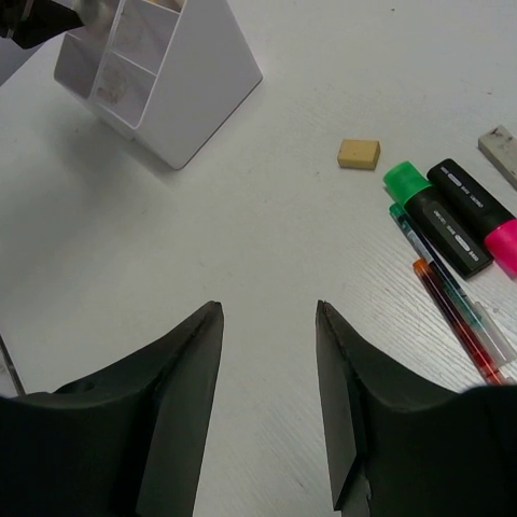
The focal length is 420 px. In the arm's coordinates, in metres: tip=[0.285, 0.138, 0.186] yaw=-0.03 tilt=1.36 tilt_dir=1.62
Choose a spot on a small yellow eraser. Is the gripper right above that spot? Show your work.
Small yellow eraser: pixel (357, 153)
Where the gripper would land: (362, 392)
Error right in the picture ~ 0.012 m
Error up in the picture ~ 0.195 m
Picture right, in the arm's axes = (cos(yaw), sin(yaw)) = (cos(-0.03), sin(-0.03)) = (1.000, -0.030)
Picture up, in the arm's axes = (-sin(yaw), cos(yaw)) = (0.030, 1.000)
Move = error right * picture right + error up * picture up = 0.012 * (1.000, -0.030) + 0.195 * (0.030, 1.000) = (0.018, 0.195) m
New position = tip + move = (0.285, 0.138) + (0.018, 0.195) = (0.303, 0.333) m
Length of the move = sqrt(0.018**2 + 0.195**2) = 0.196 m
Lined up (within 0.02 m)? 0.196 >= 0.02, so no
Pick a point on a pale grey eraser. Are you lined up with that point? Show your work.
Pale grey eraser: pixel (500, 148)
Where the gripper would land: (362, 392)
Error right in the picture ~ 0.121 m
Error up in the picture ~ 0.172 m
Picture right, in the arm's axes = (cos(yaw), sin(yaw)) = (cos(-0.03), sin(-0.03)) = (1.000, -0.030)
Picture up, in the arm's axes = (-sin(yaw), cos(yaw)) = (0.030, 1.000)
Move = error right * picture right + error up * picture up = 0.121 * (1.000, -0.030) + 0.172 * (0.030, 1.000) = (0.126, 0.168) m
New position = tip + move = (0.285, 0.138) + (0.126, 0.168) = (0.411, 0.306) m
Length of the move = sqrt(0.126**2 + 0.168**2) = 0.210 m
Lined up (within 0.02 m)? 0.210 >= 0.02, so no
